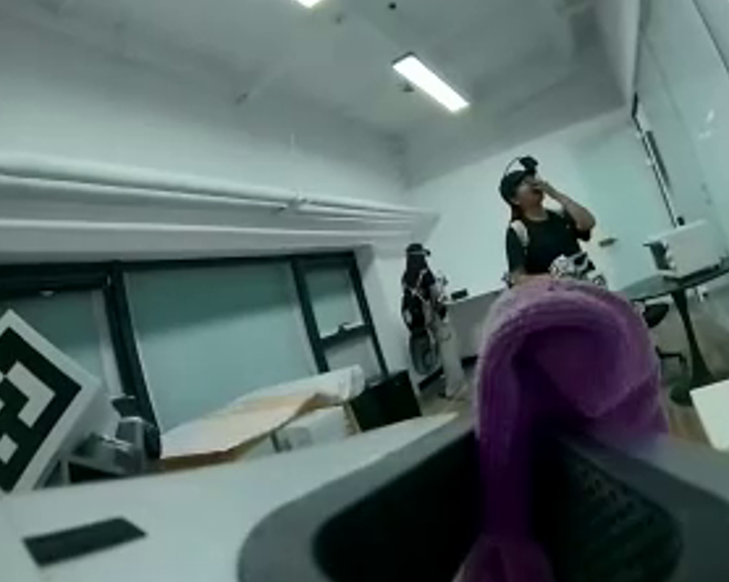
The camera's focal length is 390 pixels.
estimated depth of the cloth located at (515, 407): 0.09 metres.
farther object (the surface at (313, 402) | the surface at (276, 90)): The surface at (276, 90).
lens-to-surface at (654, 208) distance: 3.45 metres.
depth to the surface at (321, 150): 4.04 metres.
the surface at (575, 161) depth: 3.91 metres.
